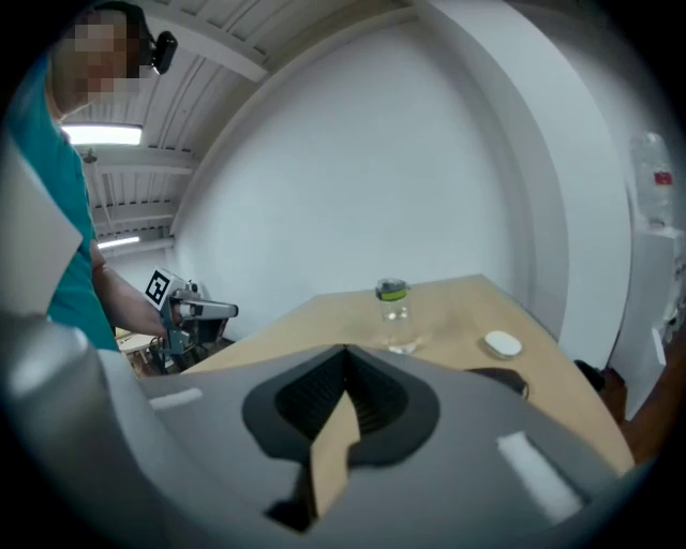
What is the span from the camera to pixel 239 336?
179.7cm

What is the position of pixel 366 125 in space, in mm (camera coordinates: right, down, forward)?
(116, -761, 674)

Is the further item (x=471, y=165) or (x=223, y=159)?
(x=223, y=159)

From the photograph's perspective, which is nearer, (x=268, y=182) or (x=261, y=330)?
(x=261, y=330)

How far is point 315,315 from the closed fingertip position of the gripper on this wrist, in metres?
0.617

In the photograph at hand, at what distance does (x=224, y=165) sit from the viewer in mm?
1228

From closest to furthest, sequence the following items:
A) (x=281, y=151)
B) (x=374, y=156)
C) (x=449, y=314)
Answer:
(x=449, y=314) → (x=374, y=156) → (x=281, y=151)

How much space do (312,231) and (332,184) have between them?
0.297 metres

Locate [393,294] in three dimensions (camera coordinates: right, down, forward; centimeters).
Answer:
(9.1, 4.2, 28.5)

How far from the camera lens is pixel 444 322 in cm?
38.0

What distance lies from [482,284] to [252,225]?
1.522 m

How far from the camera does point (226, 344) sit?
1983 millimetres

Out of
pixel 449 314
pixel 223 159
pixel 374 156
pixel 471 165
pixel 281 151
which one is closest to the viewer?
pixel 449 314

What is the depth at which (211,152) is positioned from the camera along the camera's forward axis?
1239 mm

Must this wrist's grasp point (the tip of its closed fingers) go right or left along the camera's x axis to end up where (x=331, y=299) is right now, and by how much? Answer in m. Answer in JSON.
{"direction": "left", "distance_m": 0.059}

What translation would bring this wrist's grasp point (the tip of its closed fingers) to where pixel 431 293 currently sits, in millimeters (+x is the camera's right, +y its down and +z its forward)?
(356, 34, 490)

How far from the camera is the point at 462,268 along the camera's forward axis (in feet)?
2.177

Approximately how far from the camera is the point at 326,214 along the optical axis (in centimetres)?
90.1

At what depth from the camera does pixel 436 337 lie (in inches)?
13.08

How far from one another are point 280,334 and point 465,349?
59.8cm

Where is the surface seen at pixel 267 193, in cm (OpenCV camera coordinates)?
(-56.0, -57.2, 105.7)

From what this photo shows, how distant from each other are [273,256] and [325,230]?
1.654ft

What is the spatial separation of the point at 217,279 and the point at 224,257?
445 millimetres

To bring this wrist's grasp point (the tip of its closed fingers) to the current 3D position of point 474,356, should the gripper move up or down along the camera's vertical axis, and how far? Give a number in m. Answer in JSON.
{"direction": "down", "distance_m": 0.106}

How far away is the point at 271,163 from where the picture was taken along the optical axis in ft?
3.215

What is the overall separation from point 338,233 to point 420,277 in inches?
19.65

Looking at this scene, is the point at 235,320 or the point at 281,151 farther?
the point at 235,320
